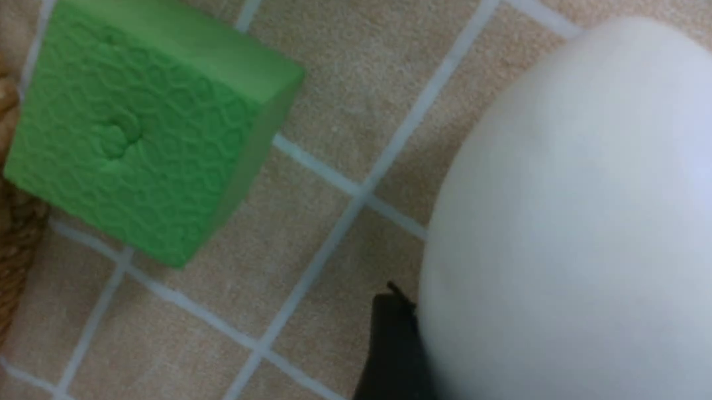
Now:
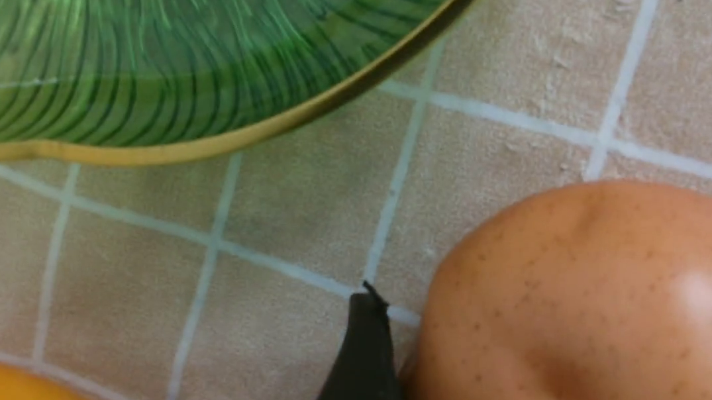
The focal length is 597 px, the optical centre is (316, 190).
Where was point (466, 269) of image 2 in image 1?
moved
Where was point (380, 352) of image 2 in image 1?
on the gripper
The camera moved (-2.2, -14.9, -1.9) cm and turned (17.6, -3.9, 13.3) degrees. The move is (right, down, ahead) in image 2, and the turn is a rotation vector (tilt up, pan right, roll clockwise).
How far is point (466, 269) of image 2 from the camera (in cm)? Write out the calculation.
Same point in image 1: it moved, so can't triangulate
Depth ≈ 11.1 cm
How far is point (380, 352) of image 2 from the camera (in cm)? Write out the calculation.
Same point in image 1: it moves with the camera, so can't triangulate
Depth ≈ 9.1 cm
